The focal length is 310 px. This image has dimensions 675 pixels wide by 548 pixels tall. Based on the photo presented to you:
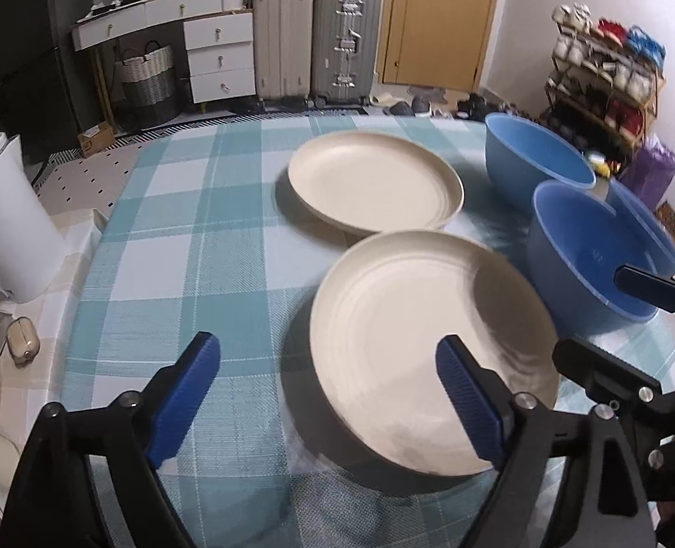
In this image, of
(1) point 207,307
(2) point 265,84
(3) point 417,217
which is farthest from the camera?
(2) point 265,84

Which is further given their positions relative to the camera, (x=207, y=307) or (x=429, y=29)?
(x=429, y=29)

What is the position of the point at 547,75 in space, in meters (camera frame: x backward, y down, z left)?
(-1.733, -1.645, -1.859)

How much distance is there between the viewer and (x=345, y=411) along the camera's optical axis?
20.6cm

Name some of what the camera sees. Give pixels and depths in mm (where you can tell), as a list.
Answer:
- cream plate (424, 329): 263 mm
- shoe rack (606, 83)

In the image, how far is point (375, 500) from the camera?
17.8 centimetres

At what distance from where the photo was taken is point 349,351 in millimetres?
240

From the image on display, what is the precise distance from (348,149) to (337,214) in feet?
0.486

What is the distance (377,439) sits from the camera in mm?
195

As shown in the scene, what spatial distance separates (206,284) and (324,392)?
16.3cm

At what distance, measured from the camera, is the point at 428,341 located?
25.6cm

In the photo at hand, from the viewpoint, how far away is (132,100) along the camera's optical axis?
146.9 cm

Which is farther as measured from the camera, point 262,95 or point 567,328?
point 262,95

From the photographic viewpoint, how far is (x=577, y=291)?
211mm

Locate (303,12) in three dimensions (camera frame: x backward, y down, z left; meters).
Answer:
(-1.315, -1.559, 0.190)

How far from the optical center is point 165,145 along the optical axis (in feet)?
1.478

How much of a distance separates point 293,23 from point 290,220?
1773 mm

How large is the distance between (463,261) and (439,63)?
2990mm
